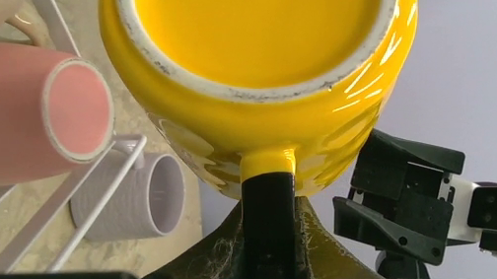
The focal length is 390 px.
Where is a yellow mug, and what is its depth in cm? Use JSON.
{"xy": [258, 18], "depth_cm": 9.4}
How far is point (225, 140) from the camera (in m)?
0.092
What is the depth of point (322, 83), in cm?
8.8
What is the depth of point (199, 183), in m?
0.743
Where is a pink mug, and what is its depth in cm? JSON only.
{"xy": [43, 99], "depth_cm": 18.2}
